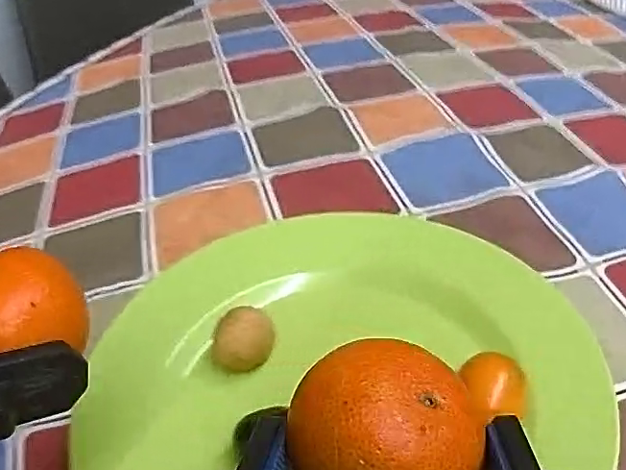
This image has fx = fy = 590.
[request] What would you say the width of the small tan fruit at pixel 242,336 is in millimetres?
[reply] That'd be about 25 mm.
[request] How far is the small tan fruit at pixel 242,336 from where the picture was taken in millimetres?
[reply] 242 mm or so.
